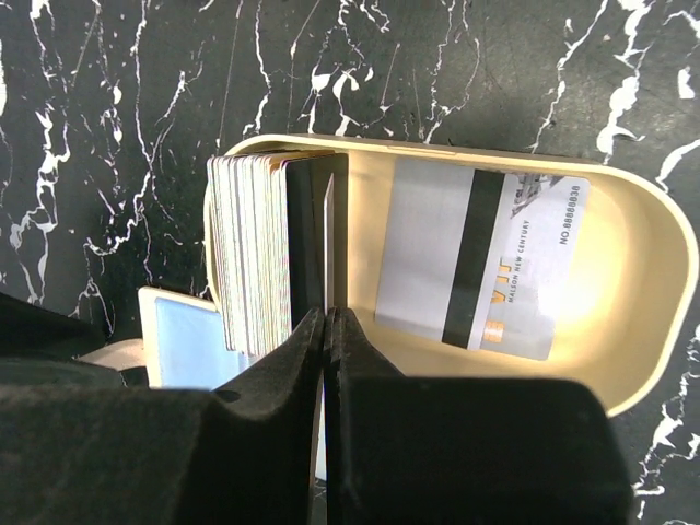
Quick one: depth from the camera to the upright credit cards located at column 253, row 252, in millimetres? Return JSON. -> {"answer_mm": 171}
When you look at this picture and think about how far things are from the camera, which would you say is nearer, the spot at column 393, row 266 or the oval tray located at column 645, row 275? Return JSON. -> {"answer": "oval tray located at column 645, row 275"}
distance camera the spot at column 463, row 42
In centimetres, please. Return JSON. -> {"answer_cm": 17.7}
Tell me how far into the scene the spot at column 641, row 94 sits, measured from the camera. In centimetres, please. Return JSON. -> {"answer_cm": 16.3}
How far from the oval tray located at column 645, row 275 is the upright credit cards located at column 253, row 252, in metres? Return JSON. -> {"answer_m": 0.158}
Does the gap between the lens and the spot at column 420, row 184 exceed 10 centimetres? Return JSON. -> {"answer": true}
